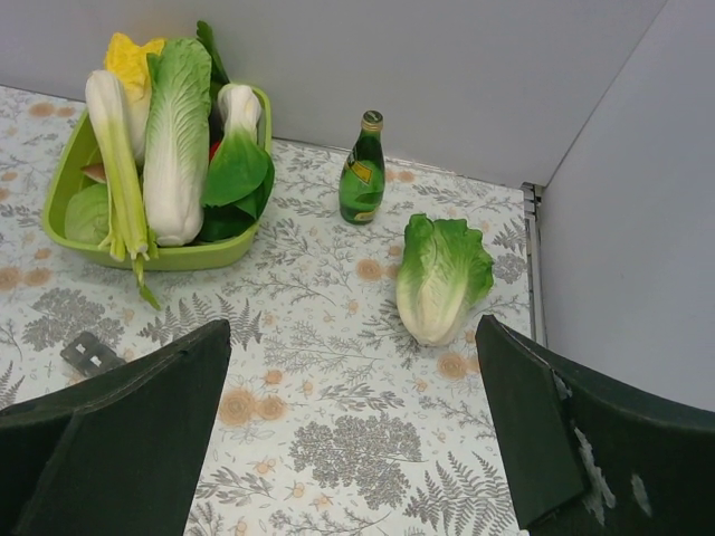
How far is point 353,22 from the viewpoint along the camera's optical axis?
0.62 meters

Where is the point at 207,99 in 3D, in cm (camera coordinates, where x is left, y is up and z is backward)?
(20.7, 23.8, -59.9)

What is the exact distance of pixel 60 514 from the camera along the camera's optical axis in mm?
68

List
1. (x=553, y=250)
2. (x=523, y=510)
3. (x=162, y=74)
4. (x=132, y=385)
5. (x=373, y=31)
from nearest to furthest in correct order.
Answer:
(x=132, y=385) < (x=523, y=510) < (x=162, y=74) < (x=373, y=31) < (x=553, y=250)

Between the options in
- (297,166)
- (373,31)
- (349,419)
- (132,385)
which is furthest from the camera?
(297,166)

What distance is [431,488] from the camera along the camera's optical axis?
49.8 cm

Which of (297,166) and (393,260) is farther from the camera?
(297,166)

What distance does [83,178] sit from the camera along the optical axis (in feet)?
2.02

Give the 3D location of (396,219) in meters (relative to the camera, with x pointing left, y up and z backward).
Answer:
(-0.062, 0.087, -0.712)

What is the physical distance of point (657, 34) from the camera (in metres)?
0.54

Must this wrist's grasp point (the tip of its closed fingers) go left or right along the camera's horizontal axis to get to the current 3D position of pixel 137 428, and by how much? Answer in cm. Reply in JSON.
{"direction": "left", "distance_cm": 4.3}

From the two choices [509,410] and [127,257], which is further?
[127,257]

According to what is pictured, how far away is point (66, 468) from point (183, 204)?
1.647 feet

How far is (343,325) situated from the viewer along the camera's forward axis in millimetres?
598

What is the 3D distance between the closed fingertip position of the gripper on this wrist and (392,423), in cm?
42.1

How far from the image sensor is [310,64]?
0.69 metres

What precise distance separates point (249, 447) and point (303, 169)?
45.4cm

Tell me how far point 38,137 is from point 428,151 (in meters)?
0.66

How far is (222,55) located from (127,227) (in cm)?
35.4

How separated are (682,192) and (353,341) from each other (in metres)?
0.40

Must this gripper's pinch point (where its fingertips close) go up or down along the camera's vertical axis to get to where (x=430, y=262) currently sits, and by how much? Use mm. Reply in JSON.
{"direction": "up", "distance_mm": 32}

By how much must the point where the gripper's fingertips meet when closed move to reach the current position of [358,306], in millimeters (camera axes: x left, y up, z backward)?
(-2, -28, -468)

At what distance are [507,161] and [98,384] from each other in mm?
779

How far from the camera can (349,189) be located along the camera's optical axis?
63.4cm

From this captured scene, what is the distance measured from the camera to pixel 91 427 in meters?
0.07

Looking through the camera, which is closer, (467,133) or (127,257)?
(127,257)

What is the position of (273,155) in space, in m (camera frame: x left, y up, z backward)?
(0.147, 0.203, -0.761)
